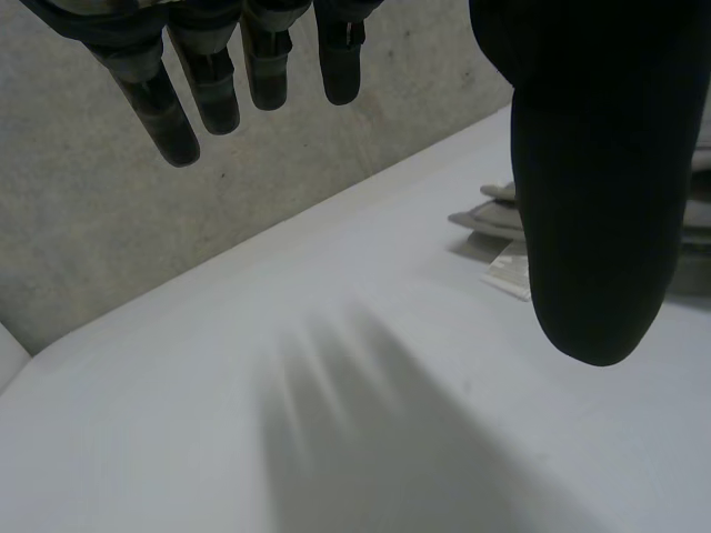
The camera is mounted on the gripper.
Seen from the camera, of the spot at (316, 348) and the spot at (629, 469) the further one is the spot at (316, 348).
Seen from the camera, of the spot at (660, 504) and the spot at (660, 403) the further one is the spot at (660, 403).
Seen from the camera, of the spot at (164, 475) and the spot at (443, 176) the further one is the spot at (443, 176).
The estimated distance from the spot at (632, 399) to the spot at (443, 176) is 39 cm.
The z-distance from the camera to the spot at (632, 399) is 21 cm.
